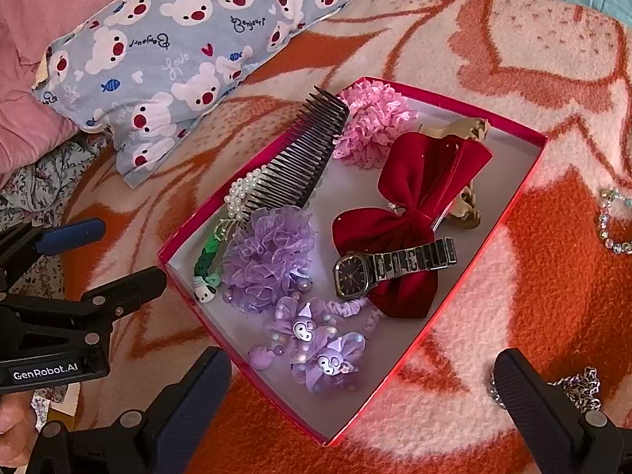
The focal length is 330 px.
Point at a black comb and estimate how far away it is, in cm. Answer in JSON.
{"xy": [289, 178], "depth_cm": 26.5}
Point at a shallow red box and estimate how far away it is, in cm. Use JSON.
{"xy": [327, 413], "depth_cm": 17.4}
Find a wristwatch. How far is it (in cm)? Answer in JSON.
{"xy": [357, 272], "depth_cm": 20.9}
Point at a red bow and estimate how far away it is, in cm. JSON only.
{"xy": [425, 173], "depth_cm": 21.4}
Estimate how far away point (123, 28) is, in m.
0.271
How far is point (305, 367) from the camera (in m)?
0.180
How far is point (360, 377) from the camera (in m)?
0.184
